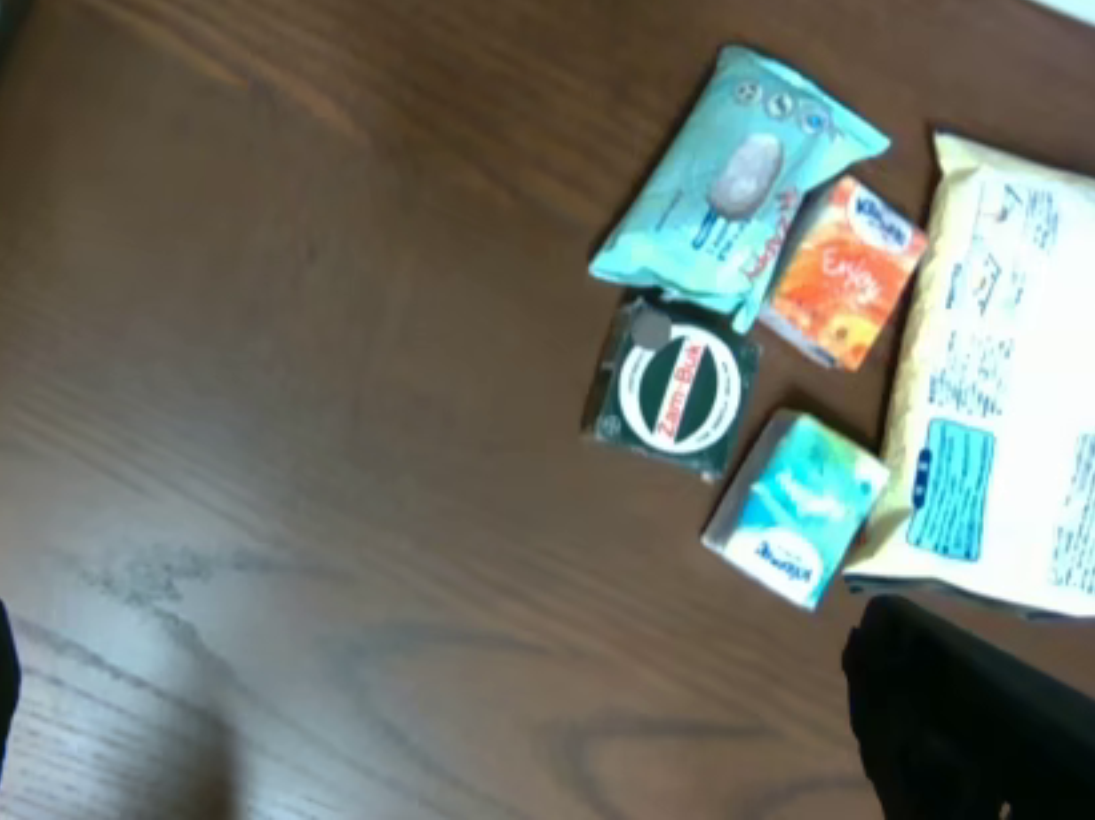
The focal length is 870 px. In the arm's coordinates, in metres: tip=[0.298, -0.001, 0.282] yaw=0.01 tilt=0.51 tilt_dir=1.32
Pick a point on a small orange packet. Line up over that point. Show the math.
Small orange packet: at (859, 248)
Spot straight below the gripper: (327, 439)
Gap right in the image ≈ 0.231 m
Gap up in the image ≈ 0.088 m
Image right, in the arm's axes = (cos(yaw), sin(yaw)) = (cos(0.01), sin(0.01)) = (1.000, 0.010)
Image up, in the arm's axes = (-sin(yaw), cos(yaw)) = (-0.010, 1.000)
Move = gap right × image right + gap up × image up = 0.231 × (1.000, 0.010) + 0.088 × (-0.010, 1.000) = (0.230, 0.090) m
New position = tip + move = (0.298, -0.001) + (0.230, 0.090) = (0.528, 0.089) m
Length of the move = √(0.230² + 0.090²) = 0.247 m
Lined up to begin with (within 0.02 m)? 0.247 ≥ 0.02, so no
